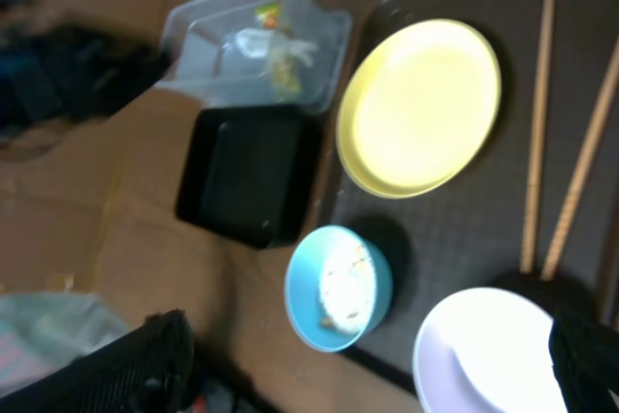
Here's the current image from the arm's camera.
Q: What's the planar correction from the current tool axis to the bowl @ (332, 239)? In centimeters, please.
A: 3.4 centimeters left; 12.5 centimeters down.
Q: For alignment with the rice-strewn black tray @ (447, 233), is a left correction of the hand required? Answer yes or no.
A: No.
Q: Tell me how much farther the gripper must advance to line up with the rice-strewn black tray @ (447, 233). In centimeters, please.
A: 23.3 centimeters.
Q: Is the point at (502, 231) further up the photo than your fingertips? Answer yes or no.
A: Yes.
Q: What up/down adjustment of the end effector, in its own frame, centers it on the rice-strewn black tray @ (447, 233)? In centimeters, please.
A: 9.7 centimeters down.
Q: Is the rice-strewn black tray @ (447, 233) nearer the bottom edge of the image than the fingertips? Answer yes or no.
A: No.
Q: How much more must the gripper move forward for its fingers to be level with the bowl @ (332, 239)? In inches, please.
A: 10.6 inches.
